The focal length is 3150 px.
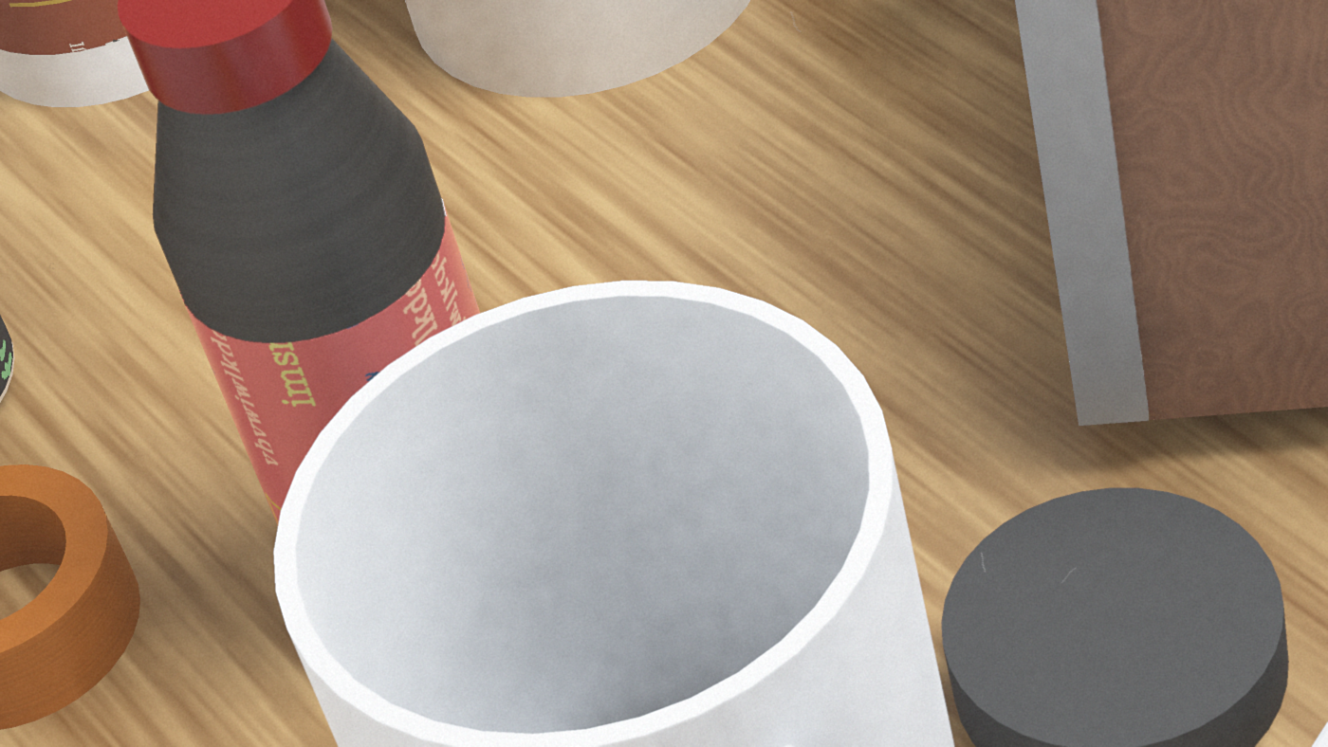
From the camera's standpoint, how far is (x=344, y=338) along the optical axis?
498mm

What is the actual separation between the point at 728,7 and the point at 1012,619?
191 mm

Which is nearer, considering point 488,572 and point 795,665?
point 795,665

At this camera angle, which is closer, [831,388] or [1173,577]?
[831,388]

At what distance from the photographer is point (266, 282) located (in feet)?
1.600

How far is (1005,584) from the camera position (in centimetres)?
51.9

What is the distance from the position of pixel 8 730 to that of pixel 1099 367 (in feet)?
0.667

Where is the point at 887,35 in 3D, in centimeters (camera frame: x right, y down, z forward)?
(4.6, -7.0, 64.9)

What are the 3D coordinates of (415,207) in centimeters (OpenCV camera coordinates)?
(-3.9, -2.6, 49.6)

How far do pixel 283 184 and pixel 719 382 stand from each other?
2.91 inches

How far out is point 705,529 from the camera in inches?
19.53

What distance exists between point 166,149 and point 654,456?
3.51 inches

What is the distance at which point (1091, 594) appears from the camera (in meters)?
0.514

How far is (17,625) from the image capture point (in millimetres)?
552

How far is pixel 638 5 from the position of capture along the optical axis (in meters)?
0.642

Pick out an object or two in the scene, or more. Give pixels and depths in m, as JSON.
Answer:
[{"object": "cap", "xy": [1116, 627], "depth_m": 0.509}]

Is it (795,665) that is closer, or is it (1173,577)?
(795,665)

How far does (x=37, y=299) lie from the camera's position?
64.3cm
